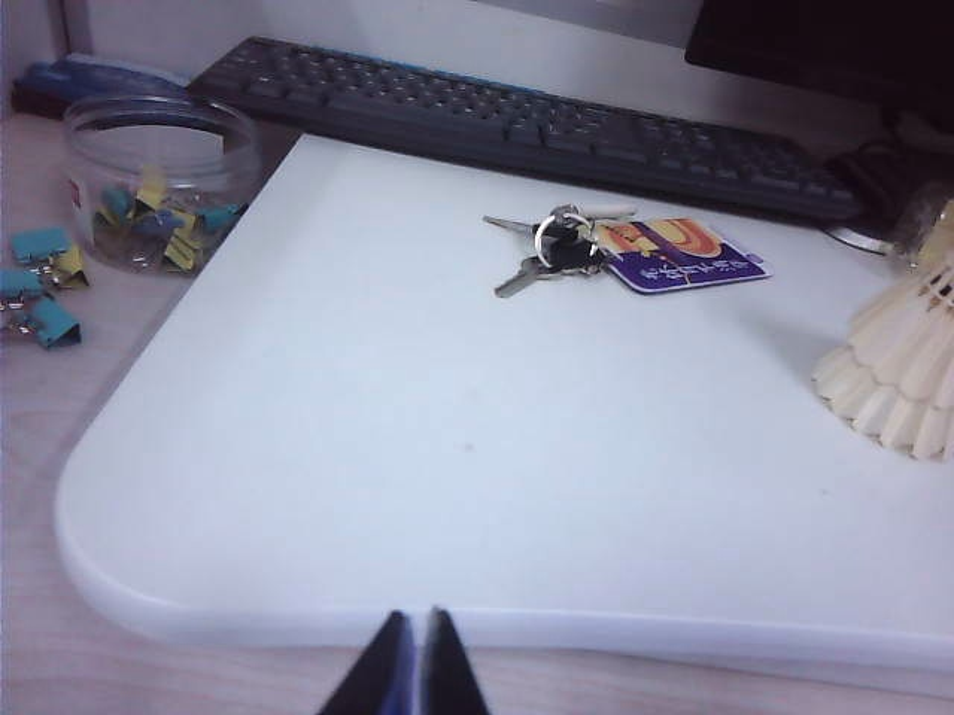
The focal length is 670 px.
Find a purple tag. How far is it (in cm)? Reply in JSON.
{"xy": [619, 250], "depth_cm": 37.8}
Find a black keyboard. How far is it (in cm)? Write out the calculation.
Position in the image: (522, 125)
Edge pixels: (207, 70), (874, 199)
Span in pixels = √((874 − 207)² + (199 − 70)²) = 679 px
Actual span ≈ 46.2 cm
Depth = focal length × actual span ÷ span in pixels = 670 × 46.2 ÷ 679 = 45.6 cm
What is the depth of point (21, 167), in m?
0.437
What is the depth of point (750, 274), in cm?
39.1
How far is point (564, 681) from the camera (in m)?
0.238
